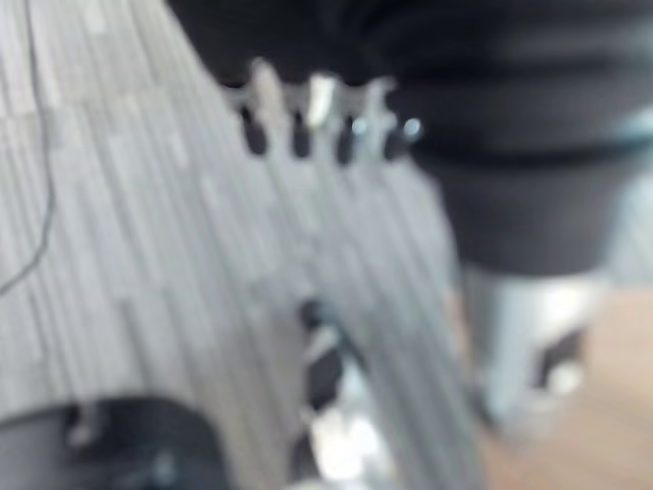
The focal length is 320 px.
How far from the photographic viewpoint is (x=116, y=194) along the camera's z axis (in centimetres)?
70.6

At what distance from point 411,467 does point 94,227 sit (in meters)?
0.90

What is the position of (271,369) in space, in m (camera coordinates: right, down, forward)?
(-0.140, 0.240, 0.725)

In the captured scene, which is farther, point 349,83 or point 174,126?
point 174,126

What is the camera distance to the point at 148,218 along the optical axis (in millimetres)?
712

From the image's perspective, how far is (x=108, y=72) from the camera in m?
0.74

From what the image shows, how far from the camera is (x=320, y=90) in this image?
17.8 centimetres

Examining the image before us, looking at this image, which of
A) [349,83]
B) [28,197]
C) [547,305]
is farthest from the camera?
[28,197]

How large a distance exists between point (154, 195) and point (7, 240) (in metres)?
0.30

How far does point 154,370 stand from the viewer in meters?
0.68

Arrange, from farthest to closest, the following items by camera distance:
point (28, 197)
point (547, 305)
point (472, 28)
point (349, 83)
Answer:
point (28, 197) > point (547, 305) > point (349, 83) > point (472, 28)

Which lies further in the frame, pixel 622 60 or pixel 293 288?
pixel 293 288

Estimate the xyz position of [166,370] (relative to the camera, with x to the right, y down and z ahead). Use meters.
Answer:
(-0.354, 0.226, 0.681)

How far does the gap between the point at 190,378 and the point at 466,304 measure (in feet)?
2.11

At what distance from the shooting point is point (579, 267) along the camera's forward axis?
0.18 meters

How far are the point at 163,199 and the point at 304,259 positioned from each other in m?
0.34

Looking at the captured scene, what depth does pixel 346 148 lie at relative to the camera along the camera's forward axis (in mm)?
202

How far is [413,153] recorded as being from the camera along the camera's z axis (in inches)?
6.51

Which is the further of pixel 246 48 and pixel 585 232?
pixel 585 232

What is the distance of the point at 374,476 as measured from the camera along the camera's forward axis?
36.7 centimetres

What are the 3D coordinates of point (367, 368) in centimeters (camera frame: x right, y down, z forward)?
(8.3, 25.3, 77.2)

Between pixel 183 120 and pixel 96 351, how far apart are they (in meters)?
0.54

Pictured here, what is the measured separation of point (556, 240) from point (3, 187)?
961 mm
